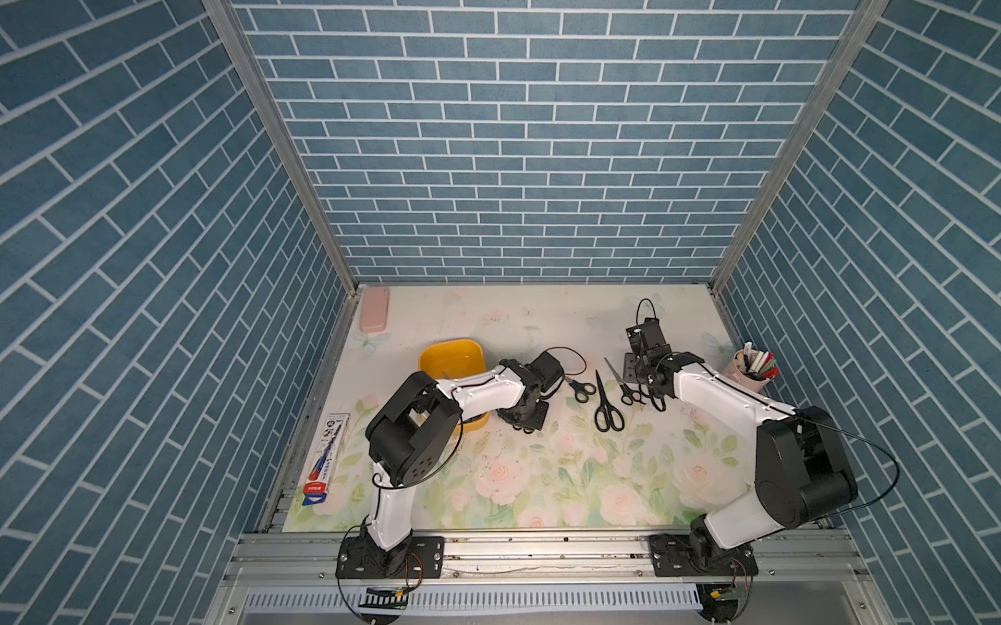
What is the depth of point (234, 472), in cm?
75.6
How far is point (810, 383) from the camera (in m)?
0.88
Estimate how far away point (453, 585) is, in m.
0.73
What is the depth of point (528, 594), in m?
0.72
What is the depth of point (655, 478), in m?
0.86
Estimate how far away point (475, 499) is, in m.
0.83
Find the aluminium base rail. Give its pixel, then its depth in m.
(500, 579), 0.735 m
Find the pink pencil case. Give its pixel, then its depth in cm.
(374, 310), 113.6 cm
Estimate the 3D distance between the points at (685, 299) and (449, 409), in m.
0.96
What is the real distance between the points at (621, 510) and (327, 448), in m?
0.67
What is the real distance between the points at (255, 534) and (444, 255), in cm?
82.2
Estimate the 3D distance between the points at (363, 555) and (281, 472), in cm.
31.7
